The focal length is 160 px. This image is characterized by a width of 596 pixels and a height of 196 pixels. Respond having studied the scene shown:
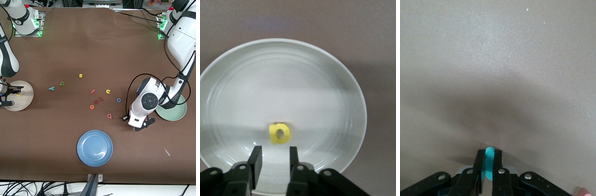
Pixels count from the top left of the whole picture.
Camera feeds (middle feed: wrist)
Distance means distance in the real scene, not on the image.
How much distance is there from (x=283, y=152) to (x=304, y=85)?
0.313 ft

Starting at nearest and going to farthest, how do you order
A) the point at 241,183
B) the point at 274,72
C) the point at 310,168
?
the point at 241,183
the point at 310,168
the point at 274,72

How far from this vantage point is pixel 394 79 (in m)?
0.192

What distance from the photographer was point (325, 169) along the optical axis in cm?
11.5

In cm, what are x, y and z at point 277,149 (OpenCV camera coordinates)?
(-2.8, 6.9, 20.8)

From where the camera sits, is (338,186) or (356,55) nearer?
(338,186)

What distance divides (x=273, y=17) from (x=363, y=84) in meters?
0.125

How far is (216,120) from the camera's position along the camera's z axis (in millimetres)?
184

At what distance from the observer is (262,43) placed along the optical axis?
14.4cm

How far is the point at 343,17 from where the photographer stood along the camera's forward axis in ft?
0.538

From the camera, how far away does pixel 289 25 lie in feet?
0.533

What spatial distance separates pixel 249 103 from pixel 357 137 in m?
0.132

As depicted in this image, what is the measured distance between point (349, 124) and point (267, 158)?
0.116 meters

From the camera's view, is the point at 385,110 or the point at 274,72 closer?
the point at 274,72

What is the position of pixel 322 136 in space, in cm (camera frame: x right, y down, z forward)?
(3.1, 4.9, 20.5)

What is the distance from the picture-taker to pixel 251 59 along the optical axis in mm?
160

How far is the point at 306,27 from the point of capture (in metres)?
0.164
